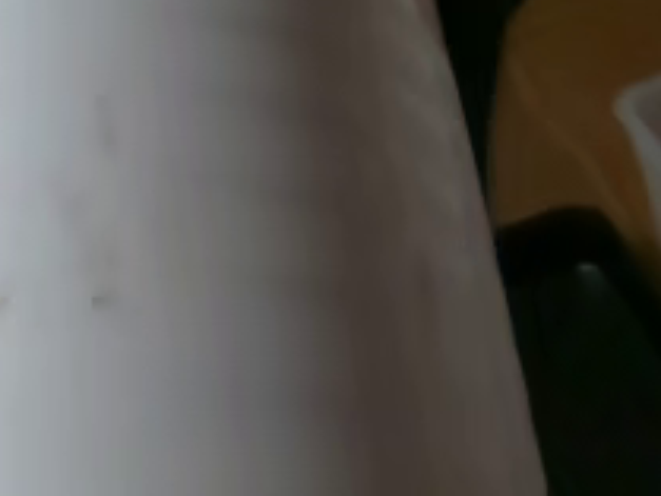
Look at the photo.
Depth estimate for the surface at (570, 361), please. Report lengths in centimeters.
62.1 centimeters
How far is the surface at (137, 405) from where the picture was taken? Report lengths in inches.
2.2 inches
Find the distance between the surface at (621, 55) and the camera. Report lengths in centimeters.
87.8 centimeters
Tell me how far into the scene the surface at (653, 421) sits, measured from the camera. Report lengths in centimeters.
56.9 centimeters
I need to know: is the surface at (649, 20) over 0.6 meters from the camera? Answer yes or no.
yes
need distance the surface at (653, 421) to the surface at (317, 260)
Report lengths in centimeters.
53.8 centimeters
